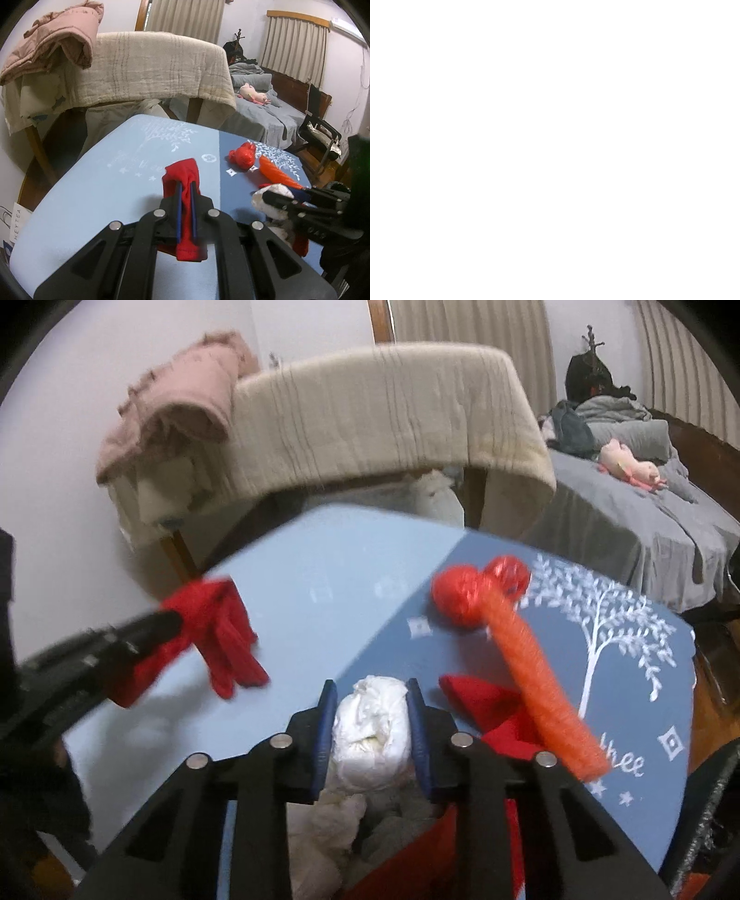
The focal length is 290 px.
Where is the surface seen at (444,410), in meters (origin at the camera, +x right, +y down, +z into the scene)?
(0.141, -0.389, 0.423)

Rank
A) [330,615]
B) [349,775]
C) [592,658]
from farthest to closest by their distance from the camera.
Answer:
[330,615] > [592,658] > [349,775]

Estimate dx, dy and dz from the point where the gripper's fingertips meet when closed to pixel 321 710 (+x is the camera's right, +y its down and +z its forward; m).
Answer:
(-0.019, -0.002, -0.032)

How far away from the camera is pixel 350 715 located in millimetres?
100

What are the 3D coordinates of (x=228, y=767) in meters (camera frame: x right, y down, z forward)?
(-0.043, 0.046, 0.068)

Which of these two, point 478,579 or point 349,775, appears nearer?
point 349,775

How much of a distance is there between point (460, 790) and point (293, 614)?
22.6cm

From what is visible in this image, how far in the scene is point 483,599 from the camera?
0.180 m

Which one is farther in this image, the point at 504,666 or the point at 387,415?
the point at 387,415

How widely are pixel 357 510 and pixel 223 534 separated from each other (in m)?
1.291

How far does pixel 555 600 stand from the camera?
227 mm

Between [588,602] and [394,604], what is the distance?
193mm

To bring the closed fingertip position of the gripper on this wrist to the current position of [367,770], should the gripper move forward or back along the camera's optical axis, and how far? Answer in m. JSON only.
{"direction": "back", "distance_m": 0.041}

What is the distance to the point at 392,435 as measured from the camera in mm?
464

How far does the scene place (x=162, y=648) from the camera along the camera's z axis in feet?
0.425

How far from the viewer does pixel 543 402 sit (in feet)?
5.497

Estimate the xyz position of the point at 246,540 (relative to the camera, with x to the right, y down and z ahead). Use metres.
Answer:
(-0.709, -0.423, 1.483)

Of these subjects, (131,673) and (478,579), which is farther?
(478,579)

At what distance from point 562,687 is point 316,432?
1.840 feet

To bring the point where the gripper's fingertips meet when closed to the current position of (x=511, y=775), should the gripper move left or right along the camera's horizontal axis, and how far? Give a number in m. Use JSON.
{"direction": "right", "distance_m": 0.039}

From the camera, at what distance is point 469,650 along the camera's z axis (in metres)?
0.205

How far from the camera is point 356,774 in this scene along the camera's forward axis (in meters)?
0.089

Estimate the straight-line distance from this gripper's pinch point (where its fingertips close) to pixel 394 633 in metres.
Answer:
0.103

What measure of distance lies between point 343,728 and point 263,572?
28.3 cm

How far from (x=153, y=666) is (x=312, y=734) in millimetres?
109

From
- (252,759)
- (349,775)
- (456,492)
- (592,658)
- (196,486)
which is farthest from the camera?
(456,492)

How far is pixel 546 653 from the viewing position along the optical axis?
0.619 ft
